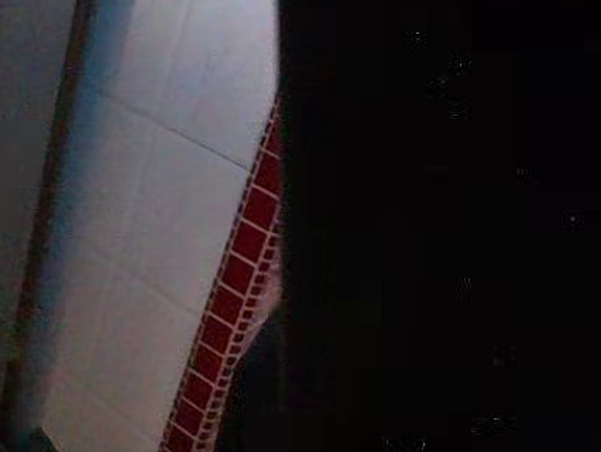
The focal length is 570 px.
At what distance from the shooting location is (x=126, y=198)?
0.794 m

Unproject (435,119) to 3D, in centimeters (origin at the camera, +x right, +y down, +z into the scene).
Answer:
(1.4, -1.1, 5.9)

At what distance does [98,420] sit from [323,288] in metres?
0.926

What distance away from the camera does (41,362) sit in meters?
0.926

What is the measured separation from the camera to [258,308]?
28.63 inches

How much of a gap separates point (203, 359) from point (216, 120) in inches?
12.13

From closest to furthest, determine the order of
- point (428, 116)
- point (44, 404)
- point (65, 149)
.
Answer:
point (428, 116) → point (65, 149) → point (44, 404)

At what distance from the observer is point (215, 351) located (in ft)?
2.468

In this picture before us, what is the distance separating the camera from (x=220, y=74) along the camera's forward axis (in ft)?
2.268

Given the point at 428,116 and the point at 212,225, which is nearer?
the point at 428,116

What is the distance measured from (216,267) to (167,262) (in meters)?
0.080

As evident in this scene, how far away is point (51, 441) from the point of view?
3.107ft

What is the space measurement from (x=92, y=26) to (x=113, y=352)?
45.2 centimetres

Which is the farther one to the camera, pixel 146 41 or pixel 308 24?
pixel 146 41

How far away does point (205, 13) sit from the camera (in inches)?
27.05

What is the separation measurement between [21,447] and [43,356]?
0.155 meters

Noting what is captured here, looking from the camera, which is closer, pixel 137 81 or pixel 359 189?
pixel 359 189

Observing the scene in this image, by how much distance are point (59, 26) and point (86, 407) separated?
0.553 meters

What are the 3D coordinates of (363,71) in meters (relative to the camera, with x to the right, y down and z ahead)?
(0.007, -0.016, 0.059)

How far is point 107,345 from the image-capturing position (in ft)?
2.808

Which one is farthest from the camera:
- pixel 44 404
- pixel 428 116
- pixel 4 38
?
pixel 44 404

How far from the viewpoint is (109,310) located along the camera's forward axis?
843 millimetres

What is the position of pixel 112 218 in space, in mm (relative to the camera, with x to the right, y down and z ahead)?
(-259, -11, 813)
